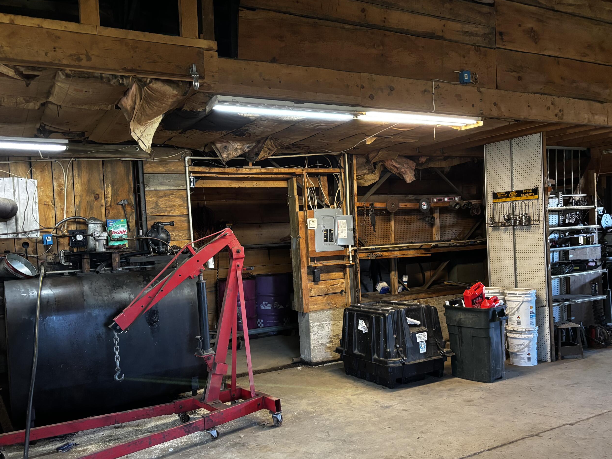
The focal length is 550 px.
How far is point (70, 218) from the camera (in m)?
4.72
